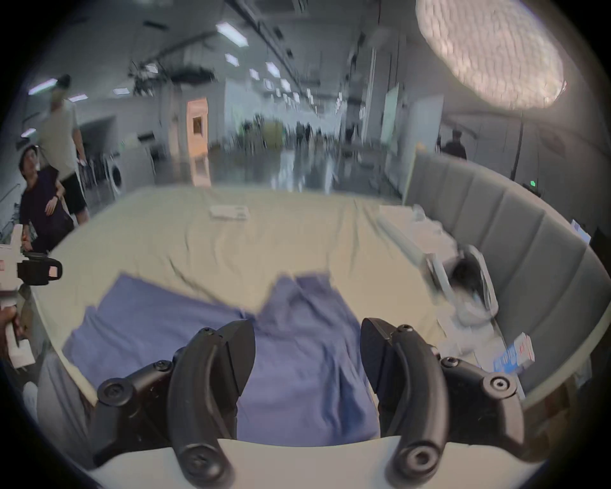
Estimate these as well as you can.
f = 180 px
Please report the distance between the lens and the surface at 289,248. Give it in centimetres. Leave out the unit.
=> 54.1
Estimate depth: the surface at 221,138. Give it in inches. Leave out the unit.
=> 224.9
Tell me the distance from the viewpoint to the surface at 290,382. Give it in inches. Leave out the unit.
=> 9.3
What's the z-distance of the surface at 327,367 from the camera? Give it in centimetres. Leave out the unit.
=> 25.9
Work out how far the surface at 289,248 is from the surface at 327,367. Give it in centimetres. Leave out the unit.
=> 35.4
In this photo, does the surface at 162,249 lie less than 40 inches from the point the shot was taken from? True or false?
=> true
